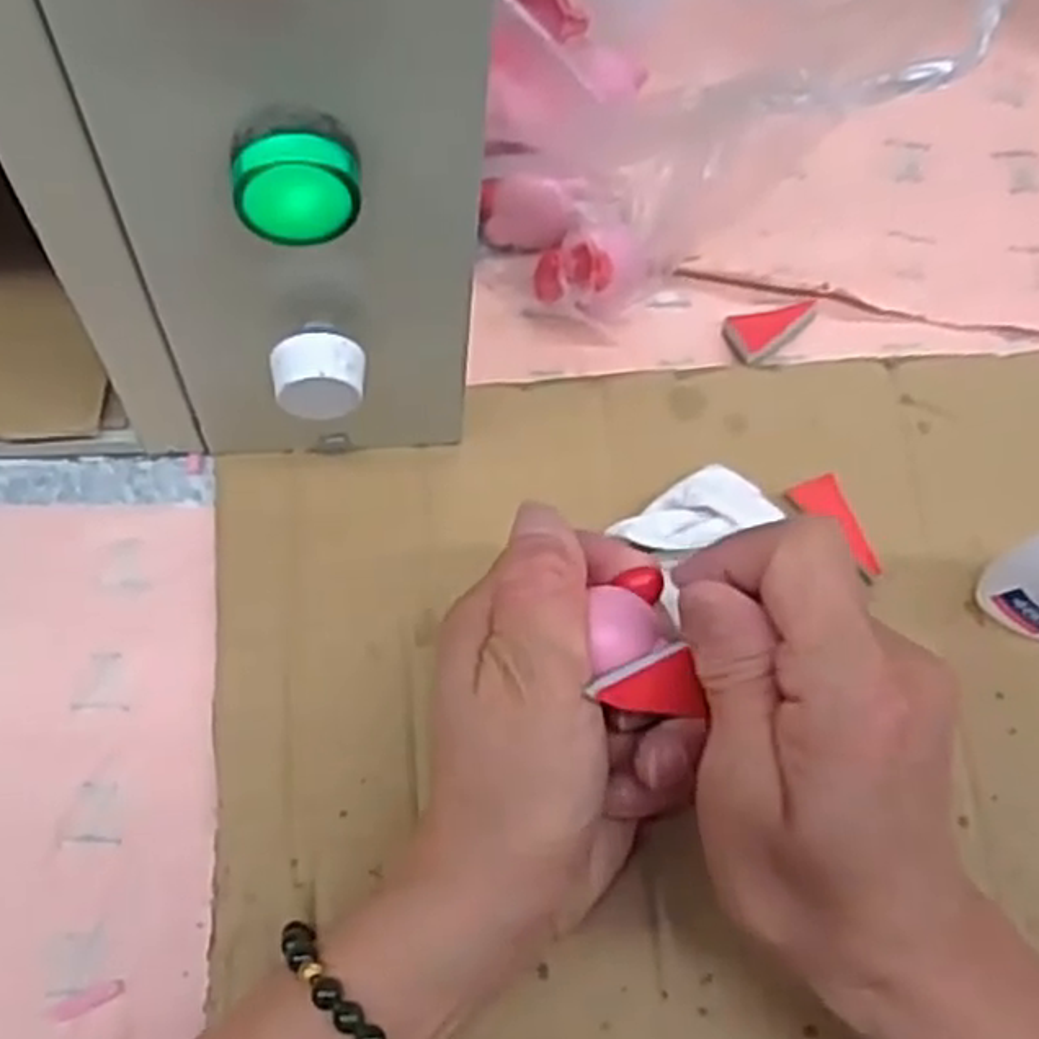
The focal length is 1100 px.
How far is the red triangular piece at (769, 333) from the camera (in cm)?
38.8
